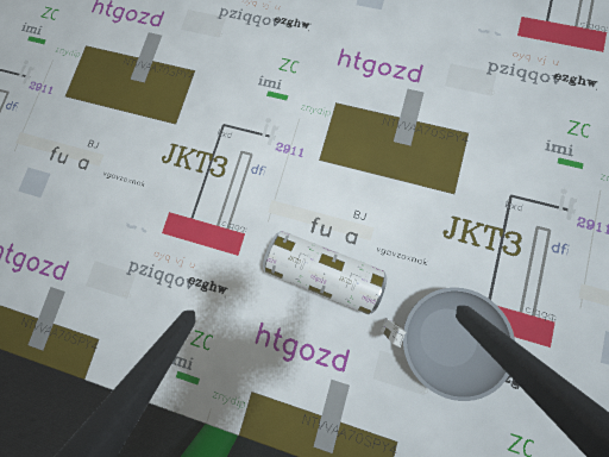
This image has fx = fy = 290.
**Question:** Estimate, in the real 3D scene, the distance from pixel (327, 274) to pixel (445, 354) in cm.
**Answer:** About 17 cm

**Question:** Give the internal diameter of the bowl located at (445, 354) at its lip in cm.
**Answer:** About 11 cm

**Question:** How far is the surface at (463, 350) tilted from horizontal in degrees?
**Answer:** About 0 deg

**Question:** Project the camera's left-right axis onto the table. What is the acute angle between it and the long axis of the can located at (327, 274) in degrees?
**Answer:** About 22 deg

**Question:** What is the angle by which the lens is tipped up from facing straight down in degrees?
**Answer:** About 9 deg

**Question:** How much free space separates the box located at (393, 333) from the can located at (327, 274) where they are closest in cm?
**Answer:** About 2 cm

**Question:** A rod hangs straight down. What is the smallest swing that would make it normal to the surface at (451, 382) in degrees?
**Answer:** About 45 deg

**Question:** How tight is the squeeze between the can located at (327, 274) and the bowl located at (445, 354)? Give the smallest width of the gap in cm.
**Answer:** About 4 cm

